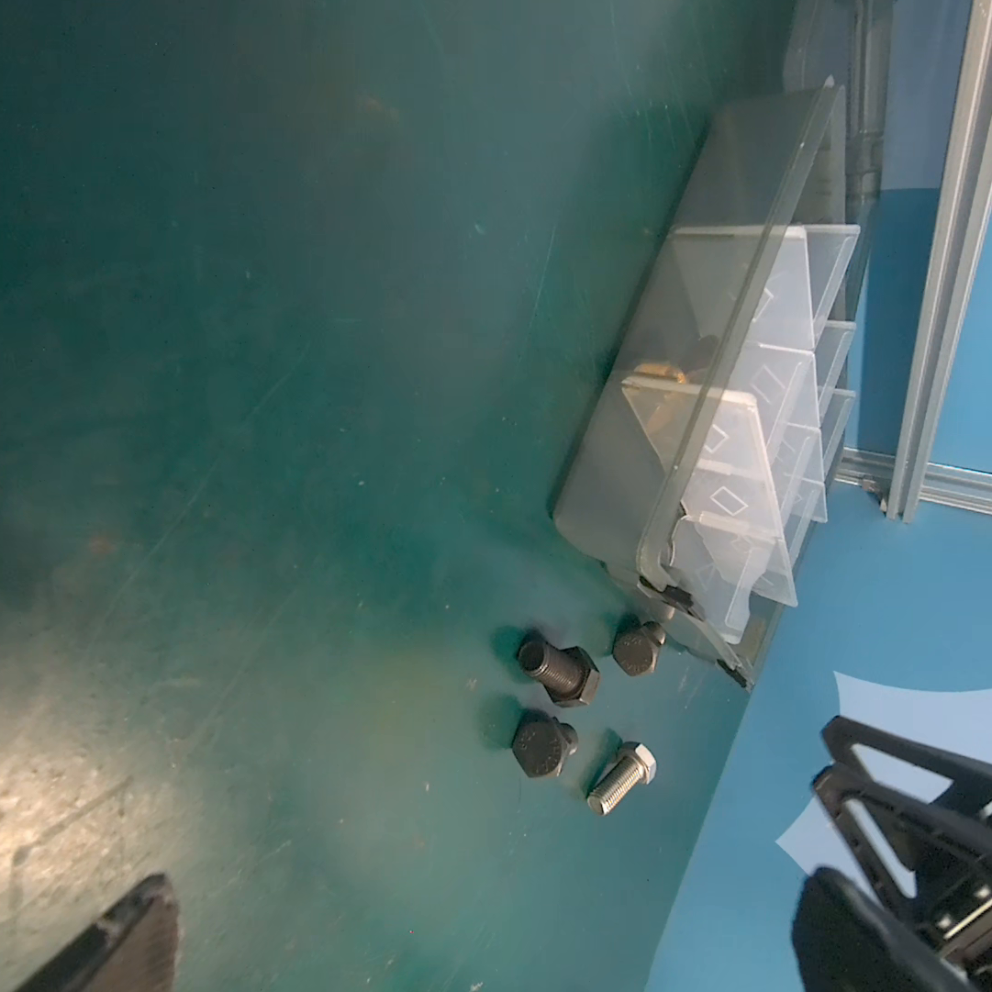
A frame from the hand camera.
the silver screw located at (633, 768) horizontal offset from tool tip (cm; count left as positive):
-8.7
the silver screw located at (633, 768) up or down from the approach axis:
down
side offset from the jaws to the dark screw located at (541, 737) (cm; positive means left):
-2.2
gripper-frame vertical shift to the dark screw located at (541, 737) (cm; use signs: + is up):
-12.0
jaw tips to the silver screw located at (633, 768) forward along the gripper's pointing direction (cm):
21.2
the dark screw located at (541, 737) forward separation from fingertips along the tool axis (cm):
13.8
